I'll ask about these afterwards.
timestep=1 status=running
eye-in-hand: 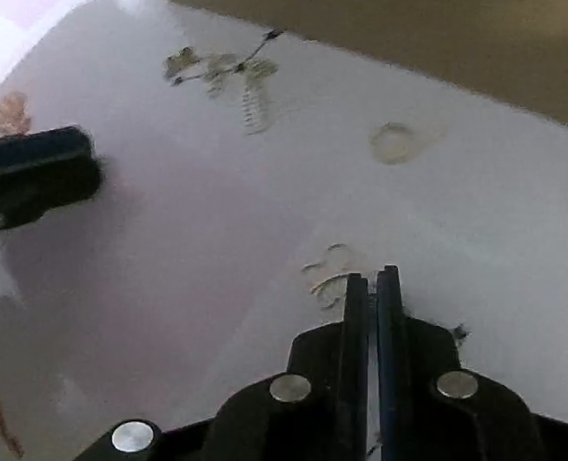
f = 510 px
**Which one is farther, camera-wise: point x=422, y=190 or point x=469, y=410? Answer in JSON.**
{"value": "point x=422, y=190"}

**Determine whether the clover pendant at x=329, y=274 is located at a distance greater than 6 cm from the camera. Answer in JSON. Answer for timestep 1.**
{"value": true}

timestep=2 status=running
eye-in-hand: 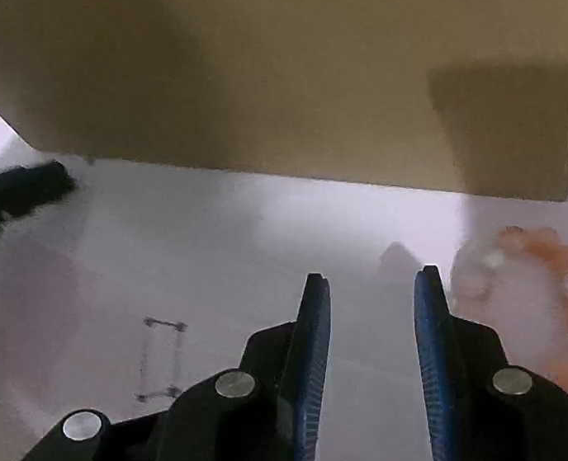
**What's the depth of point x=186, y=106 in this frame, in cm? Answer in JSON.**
{"value_cm": 17.3}

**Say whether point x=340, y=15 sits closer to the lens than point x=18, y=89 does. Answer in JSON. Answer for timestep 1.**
{"value": true}

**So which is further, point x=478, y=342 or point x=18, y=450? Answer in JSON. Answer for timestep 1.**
{"value": "point x=18, y=450"}

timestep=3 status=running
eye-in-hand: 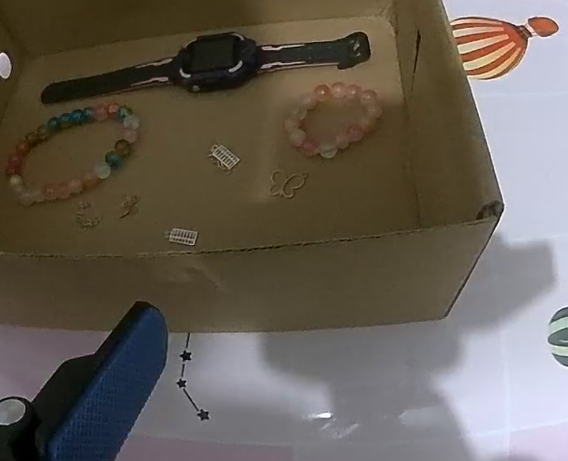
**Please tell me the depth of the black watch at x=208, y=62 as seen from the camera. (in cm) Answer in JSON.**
{"value_cm": 30.2}

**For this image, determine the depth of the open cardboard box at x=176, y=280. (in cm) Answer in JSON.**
{"value_cm": 16.7}

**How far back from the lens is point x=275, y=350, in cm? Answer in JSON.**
{"value_cm": 23.4}

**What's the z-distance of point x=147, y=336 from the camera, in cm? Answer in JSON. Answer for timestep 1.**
{"value_cm": 15.5}

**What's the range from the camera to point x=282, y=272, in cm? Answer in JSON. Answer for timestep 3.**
{"value_cm": 15.7}

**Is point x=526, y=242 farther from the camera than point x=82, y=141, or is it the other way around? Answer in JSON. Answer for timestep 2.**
{"value": "point x=82, y=141"}

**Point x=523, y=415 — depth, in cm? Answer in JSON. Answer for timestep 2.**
{"value_cm": 6.9}

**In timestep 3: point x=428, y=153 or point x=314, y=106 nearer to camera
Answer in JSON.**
{"value": "point x=428, y=153"}

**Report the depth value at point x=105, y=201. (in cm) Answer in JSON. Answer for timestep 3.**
{"value_cm": 28.5}

